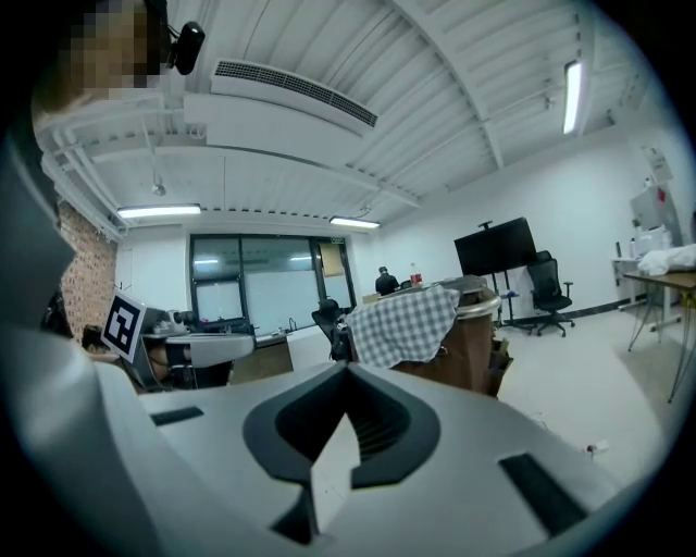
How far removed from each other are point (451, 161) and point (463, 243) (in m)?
1.43

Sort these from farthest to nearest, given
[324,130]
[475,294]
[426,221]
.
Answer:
[426,221] → [324,130] → [475,294]

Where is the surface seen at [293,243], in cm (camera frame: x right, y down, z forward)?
(-124.7, -76.1, 360.0)

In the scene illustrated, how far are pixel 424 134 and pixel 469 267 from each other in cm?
212.6

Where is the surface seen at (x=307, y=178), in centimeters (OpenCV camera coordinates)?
(-62.1, -149.4, 226.4)

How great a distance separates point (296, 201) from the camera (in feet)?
9.22

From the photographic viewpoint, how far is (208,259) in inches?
100.78

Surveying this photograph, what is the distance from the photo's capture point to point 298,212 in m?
3.20

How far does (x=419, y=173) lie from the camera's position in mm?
2516

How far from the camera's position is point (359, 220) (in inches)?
122.60

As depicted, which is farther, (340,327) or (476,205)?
(476,205)

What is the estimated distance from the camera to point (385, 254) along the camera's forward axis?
434.2 centimetres

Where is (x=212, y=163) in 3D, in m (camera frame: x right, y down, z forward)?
(-1.673, -1.397, 1.447)

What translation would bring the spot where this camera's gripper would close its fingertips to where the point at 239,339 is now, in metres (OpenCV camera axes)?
(-0.122, 0.023, 0.063)

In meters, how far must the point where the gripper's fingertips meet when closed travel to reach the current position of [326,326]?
1.85

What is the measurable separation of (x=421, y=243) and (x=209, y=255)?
174.60 inches

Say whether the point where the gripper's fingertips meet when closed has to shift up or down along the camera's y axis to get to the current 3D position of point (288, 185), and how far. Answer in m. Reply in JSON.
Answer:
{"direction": "up", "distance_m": 1.490}

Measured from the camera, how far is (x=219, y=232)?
2.71 metres

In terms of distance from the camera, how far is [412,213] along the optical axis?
3617 millimetres

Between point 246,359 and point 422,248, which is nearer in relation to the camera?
point 246,359

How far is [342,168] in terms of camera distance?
2083 mm

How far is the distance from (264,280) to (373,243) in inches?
113.85

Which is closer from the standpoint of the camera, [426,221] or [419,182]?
[419,182]

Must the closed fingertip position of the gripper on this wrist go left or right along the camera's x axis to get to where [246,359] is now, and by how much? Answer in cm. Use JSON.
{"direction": "left", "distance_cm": 115.1}

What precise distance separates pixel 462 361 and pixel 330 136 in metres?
1.87

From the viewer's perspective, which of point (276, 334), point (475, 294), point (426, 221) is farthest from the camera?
point (426, 221)

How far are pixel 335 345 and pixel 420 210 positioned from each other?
3386mm
